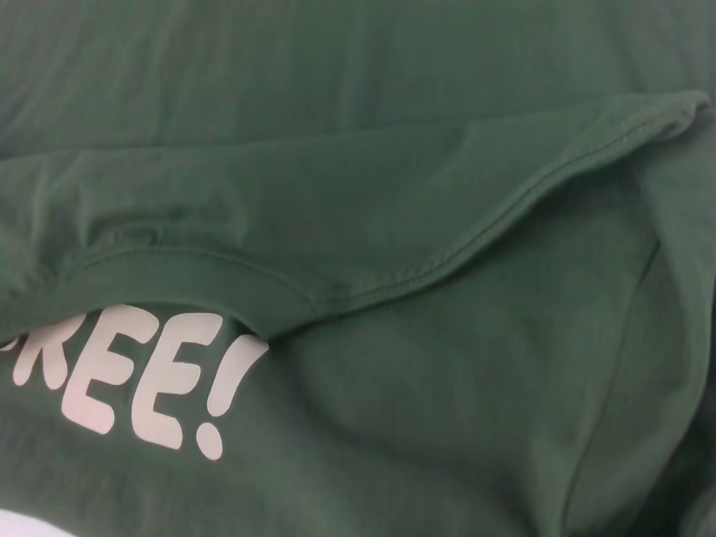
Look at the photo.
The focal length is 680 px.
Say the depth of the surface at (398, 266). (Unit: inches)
Around 10.2 inches

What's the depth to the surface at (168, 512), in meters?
Around 0.256 meters

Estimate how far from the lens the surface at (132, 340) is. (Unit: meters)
Around 0.292 meters

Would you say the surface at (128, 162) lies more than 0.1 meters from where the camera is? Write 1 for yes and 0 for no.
1

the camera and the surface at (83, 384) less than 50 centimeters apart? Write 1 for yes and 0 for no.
1

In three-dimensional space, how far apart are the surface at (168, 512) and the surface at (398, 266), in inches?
Around 5.0 inches

